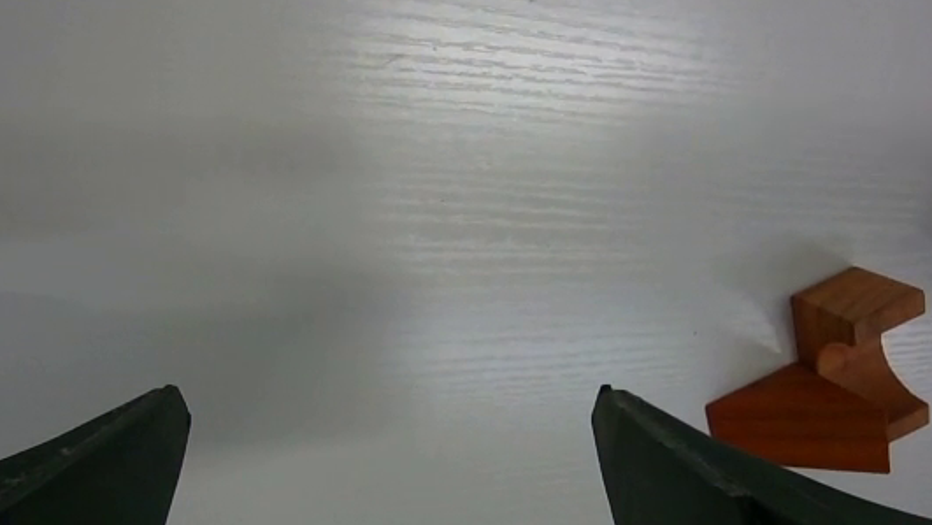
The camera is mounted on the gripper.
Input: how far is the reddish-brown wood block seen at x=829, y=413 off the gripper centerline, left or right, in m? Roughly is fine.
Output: 0.15m right
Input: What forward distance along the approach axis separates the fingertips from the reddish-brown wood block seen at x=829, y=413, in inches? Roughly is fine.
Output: 2in
